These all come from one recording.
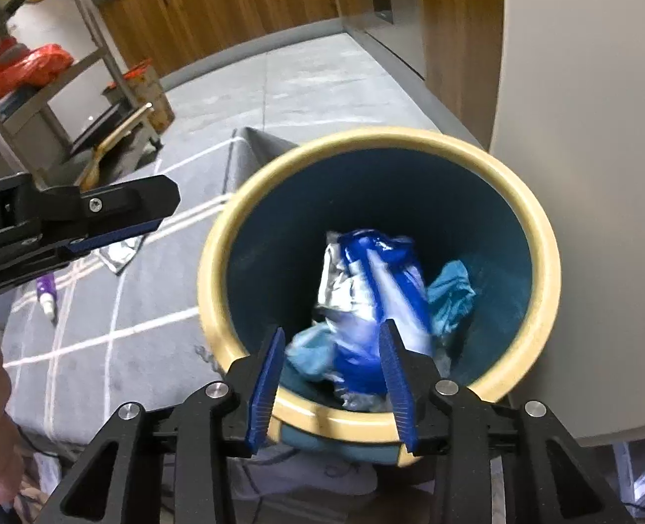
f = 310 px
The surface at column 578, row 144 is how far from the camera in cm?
13.7
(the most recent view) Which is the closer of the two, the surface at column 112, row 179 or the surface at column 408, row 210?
surface at column 408, row 210
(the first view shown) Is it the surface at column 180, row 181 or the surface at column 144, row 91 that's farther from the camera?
surface at column 144, row 91
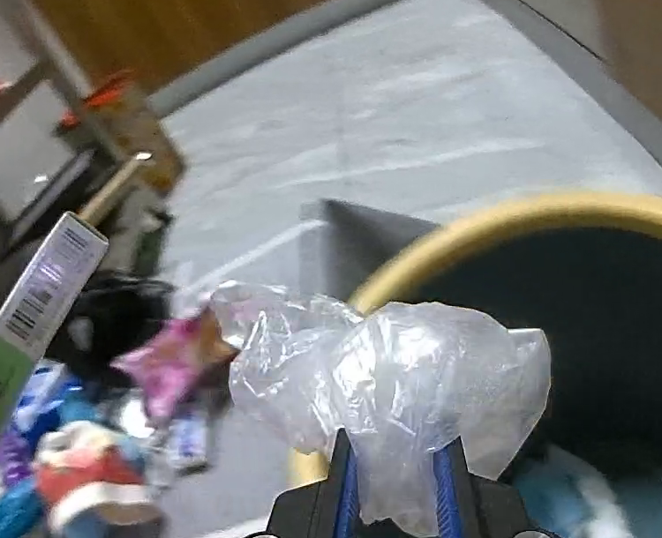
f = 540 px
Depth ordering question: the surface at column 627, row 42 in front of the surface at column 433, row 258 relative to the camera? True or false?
false
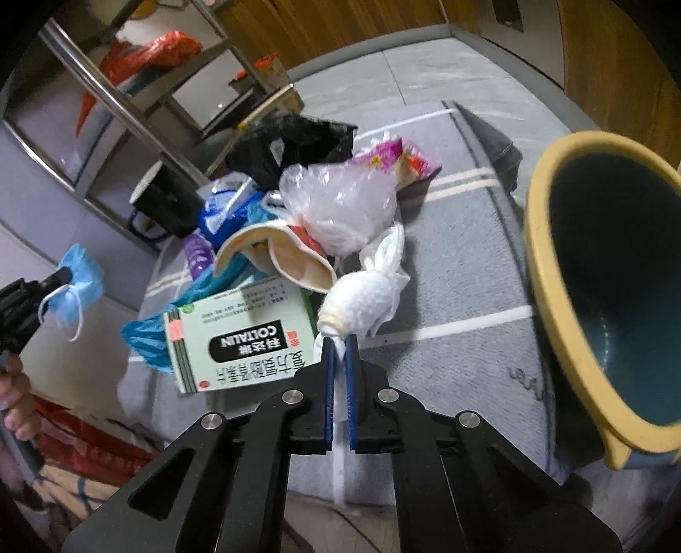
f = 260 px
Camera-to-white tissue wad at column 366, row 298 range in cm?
13.3
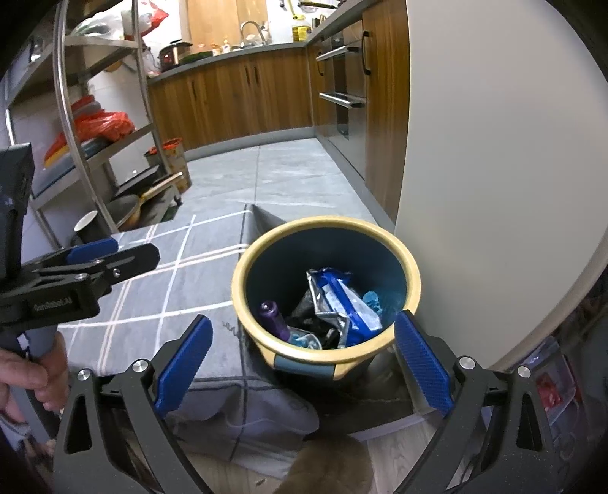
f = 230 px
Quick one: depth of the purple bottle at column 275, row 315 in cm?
35.0
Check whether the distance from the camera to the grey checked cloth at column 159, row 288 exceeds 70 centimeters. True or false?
false
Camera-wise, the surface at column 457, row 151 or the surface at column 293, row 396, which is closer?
surface at column 457, row 151
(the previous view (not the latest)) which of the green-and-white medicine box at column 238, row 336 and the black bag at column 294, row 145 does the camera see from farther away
black bag
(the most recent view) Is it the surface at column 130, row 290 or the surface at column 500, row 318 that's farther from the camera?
surface at column 130, row 290
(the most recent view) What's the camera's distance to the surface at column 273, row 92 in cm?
140.3
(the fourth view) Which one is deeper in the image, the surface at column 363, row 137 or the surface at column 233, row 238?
surface at column 363, row 137
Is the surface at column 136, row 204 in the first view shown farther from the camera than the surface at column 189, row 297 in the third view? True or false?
false
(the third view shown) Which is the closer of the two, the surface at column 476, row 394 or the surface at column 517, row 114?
surface at column 476, row 394
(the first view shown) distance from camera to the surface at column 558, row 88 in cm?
13.4
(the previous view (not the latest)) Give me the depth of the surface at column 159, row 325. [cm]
19.1
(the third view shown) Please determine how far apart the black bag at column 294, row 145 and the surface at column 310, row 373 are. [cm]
20.9
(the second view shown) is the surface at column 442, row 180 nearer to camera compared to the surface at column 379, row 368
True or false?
false
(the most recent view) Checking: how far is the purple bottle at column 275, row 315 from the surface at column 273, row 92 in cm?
164.8
